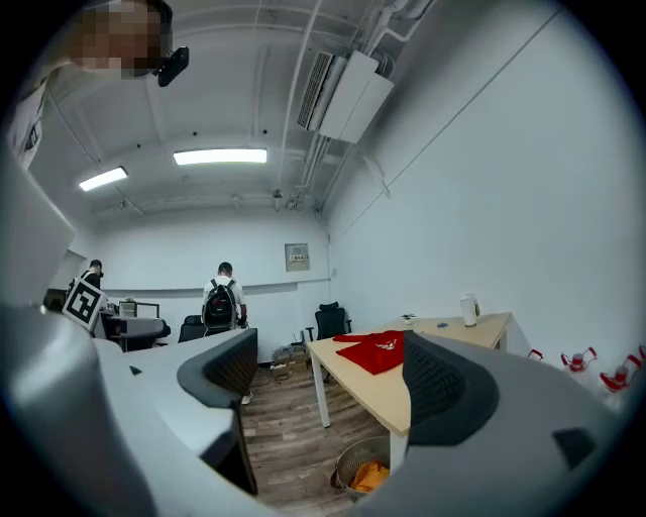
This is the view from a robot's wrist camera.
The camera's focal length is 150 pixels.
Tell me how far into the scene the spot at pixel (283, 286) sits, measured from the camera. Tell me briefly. About 2.70 m.
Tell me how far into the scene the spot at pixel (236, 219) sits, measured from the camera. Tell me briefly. About 2.69 m.
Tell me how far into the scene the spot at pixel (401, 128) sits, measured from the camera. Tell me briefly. About 1.20 m.
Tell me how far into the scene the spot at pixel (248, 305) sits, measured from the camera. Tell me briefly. About 2.43 m.
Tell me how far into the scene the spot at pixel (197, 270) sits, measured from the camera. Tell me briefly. About 2.23 m.
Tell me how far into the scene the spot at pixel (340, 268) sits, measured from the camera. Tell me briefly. About 2.73 m.
